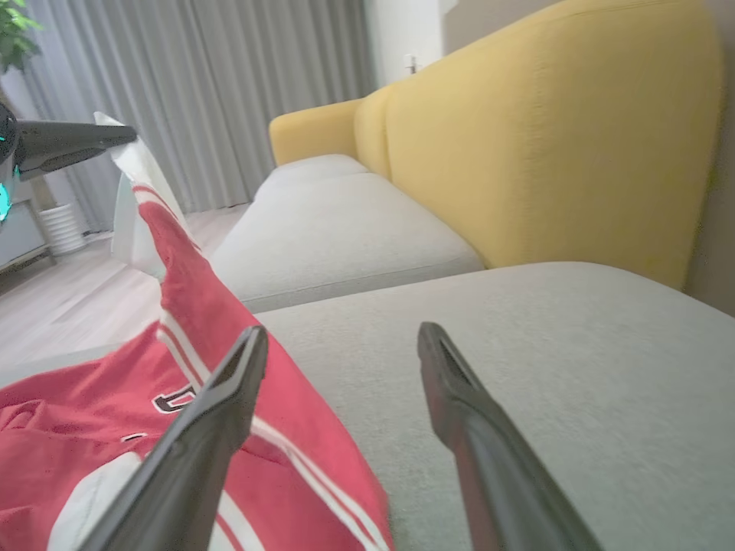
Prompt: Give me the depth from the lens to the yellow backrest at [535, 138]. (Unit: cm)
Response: 56.0 cm

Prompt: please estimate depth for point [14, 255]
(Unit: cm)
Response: 223.4 cm

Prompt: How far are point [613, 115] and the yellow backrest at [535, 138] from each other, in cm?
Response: 9.9 cm

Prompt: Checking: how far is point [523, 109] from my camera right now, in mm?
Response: 565 mm

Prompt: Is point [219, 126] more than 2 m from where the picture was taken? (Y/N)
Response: Y

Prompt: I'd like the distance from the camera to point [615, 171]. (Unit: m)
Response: 0.564 m

